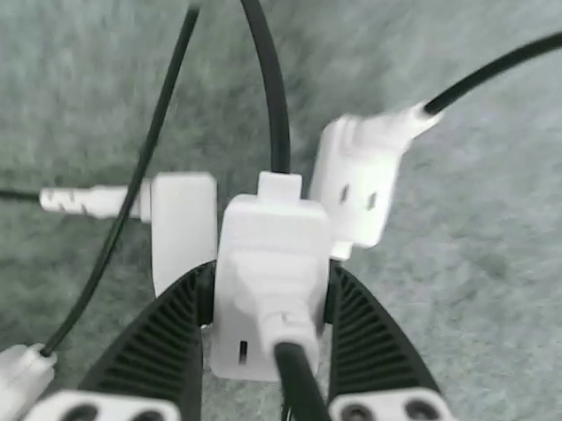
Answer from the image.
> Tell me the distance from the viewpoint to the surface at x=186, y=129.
6.6 inches
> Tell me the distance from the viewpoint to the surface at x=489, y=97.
7.7 inches
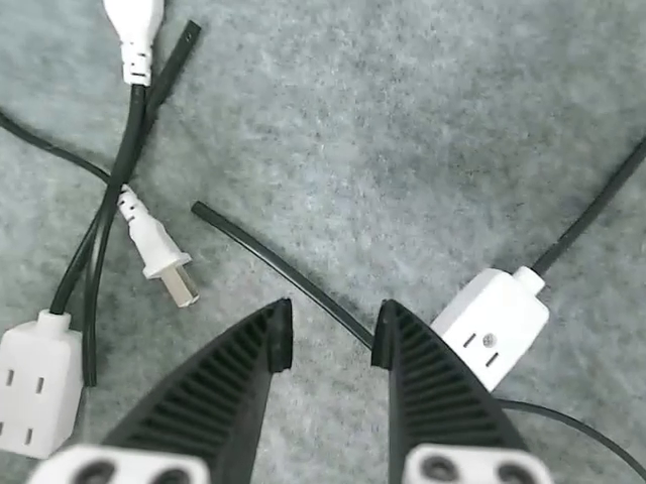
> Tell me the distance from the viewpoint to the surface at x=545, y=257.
7.4 inches
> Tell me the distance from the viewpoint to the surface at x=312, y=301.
7.7 inches
